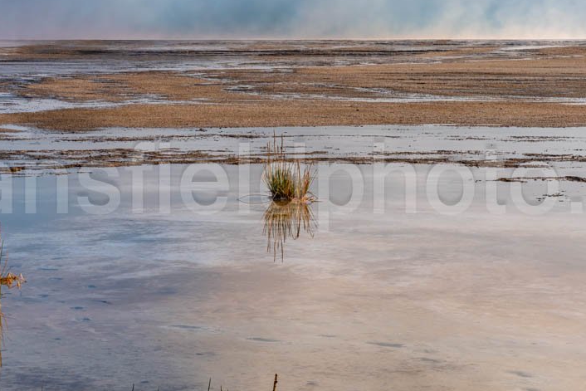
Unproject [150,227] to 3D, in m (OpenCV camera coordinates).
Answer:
(-1.50, 0.33, 11.11)

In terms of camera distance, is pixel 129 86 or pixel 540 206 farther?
pixel 129 86

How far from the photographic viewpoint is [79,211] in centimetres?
1209

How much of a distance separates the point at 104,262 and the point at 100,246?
2.34 feet

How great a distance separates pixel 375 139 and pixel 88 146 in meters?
5.35

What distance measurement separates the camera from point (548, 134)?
20890 millimetres

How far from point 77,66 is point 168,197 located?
46.9 meters

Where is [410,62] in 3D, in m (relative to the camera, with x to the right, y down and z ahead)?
(6.68, -7.56, 60.01)

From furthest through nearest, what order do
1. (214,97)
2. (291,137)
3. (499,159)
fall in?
(214,97) > (291,137) > (499,159)

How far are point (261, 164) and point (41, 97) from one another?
686 inches

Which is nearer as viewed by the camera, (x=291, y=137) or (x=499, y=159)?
(x=499, y=159)

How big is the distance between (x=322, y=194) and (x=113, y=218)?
2.93 meters

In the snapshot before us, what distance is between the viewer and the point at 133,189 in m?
13.8

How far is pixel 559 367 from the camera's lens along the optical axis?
641 cm

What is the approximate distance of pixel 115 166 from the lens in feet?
53.1

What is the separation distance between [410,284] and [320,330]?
1527mm

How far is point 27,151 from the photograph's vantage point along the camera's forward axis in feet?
59.4

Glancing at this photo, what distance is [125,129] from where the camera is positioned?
2211 cm

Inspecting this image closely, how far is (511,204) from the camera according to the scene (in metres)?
12.5

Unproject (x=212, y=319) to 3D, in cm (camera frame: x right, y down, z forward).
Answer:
(-57, 88, 754)

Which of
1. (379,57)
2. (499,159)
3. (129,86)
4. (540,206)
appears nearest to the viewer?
(540,206)

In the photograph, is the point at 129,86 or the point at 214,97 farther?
the point at 129,86

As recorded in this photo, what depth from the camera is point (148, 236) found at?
10623 mm
